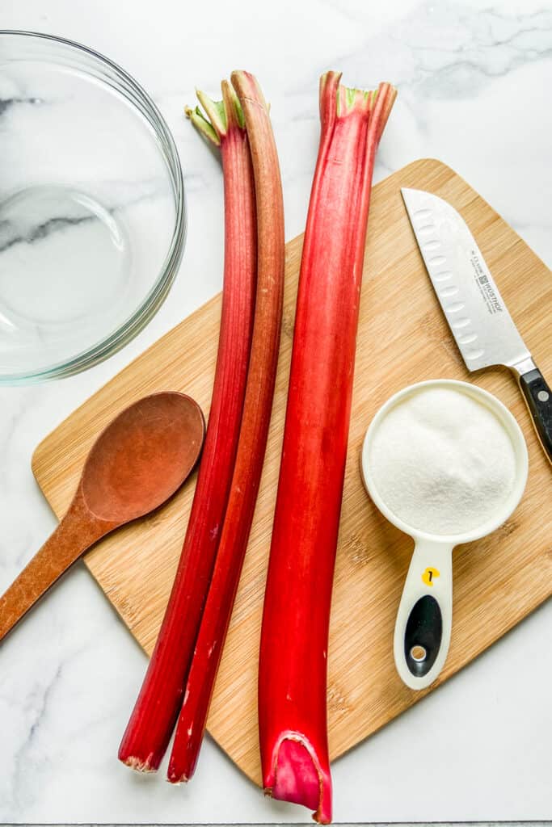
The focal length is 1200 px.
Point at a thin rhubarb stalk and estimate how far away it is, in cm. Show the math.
Pixel: (247, 429)
Edges: (187, 777), (252, 77)
Apparent size = sqrt((252 - 187)^2 + (777 - 77)^2) = 703 px
True size ≈ 42.3 cm
Depth = focal length * true size / apparent size = 1200 * 42.3 / 703 = 72.2 cm
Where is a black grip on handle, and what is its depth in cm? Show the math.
Pixel: (423, 635)
Edges: (417, 677), (428, 594)
Apparent size = sqrt((428 - 417)^2 + (677 - 594)^2) = 84 px
True size ≈ 4.8 cm
Depth = focal length * true size / apparent size = 1200 * 4.8 / 84 = 68.6 cm
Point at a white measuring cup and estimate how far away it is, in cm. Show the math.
Pixel: (436, 550)
Edges: (411, 686), (466, 384)
Apparent size = sqrt((466 - 411)^2 + (686 - 384)^2) = 307 px
True size ≈ 17.9 cm
Depth = focal length * true size / apparent size = 1200 * 17.9 / 307 = 70.0 cm
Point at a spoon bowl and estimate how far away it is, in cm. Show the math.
Pixel: (143, 456)
Edges: (94, 513), (193, 400)
Apparent size = sqrt((193 - 94)^2 + (513 - 400)^2) = 150 px
True size ≈ 9.2 cm
Depth = focal length * true size / apparent size = 1200 * 9.2 / 150 = 73.6 cm
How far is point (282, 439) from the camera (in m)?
0.742
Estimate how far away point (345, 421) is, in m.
0.723
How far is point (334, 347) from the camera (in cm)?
71.9
